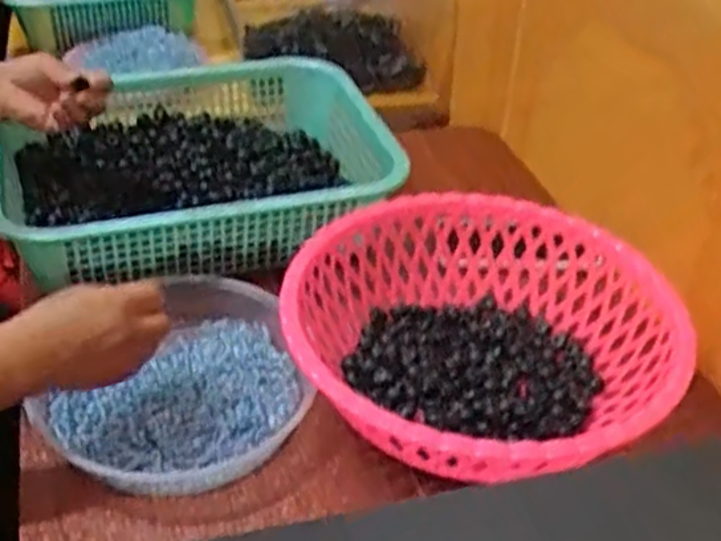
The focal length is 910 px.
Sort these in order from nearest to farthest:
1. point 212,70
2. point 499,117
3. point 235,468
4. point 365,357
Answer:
point 235,468 → point 365,357 → point 212,70 → point 499,117

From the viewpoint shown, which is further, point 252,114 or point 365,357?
point 252,114

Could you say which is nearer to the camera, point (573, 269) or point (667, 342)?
point (667, 342)

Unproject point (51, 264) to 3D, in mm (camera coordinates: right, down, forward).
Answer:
(-285, -5, 829)

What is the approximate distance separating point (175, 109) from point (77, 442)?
488 millimetres

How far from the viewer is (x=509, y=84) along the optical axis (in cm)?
114.9

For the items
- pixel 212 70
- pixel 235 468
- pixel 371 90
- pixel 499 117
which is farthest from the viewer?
pixel 371 90

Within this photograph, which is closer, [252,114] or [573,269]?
[573,269]

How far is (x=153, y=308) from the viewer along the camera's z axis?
2.161ft

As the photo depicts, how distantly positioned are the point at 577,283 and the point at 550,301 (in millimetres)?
28

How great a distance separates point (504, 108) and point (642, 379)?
537mm

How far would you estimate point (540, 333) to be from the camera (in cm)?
80.7

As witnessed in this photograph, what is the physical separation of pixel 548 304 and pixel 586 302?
0.034m

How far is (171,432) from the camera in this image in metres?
0.701

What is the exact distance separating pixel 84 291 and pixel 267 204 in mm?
231

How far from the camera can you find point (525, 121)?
1.198 m

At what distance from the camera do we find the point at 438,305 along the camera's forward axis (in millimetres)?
835

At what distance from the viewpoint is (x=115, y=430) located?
707 millimetres

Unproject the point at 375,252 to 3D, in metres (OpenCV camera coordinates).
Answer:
(0.014, -0.016, 0.823)

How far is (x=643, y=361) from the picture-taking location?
72.8 centimetres

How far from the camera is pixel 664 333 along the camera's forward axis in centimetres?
71.3

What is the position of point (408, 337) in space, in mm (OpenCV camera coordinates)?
(42, 58, 788)

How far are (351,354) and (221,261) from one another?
0.589 feet
